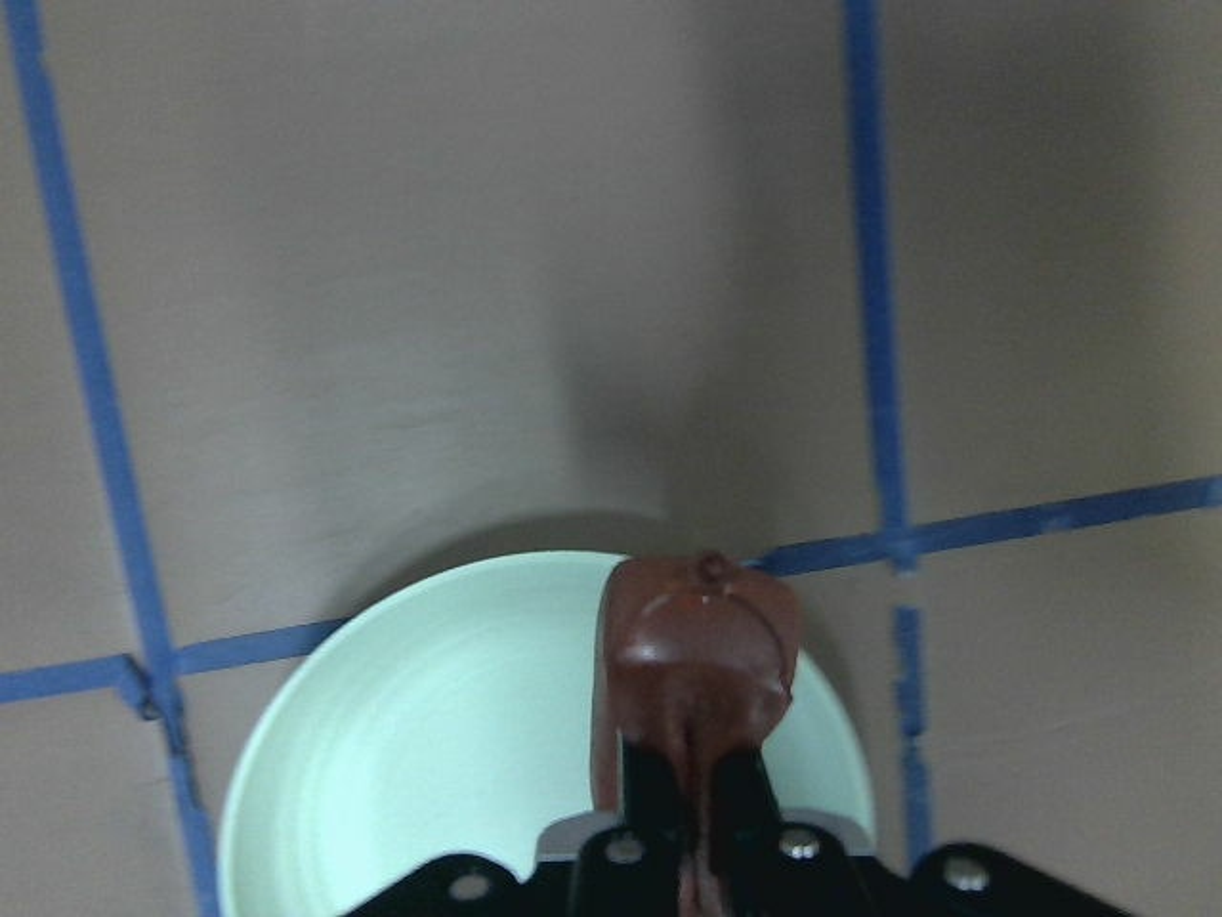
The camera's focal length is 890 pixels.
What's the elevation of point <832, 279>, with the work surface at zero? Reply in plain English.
It's 0.0 cm up.
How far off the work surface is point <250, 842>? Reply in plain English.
It's 2.5 cm up.
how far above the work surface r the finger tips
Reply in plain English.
The drop is 12.8 cm.
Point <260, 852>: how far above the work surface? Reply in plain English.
Its height is 2.2 cm.
